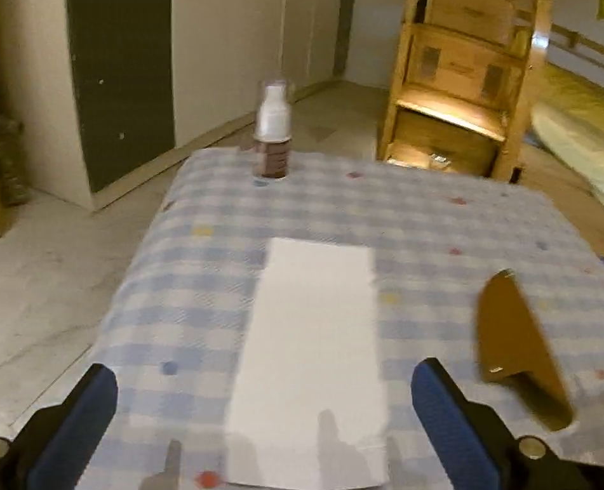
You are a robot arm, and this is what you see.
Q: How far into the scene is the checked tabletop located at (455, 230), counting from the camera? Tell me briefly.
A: 33.7 cm or so.
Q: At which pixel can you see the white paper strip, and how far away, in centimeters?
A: (307, 363), 20.4 cm
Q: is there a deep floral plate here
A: No.
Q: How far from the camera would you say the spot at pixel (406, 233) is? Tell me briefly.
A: Depth: 32.1 cm.
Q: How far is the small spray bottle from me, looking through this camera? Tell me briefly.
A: The camera is 34.2 cm from the small spray bottle.
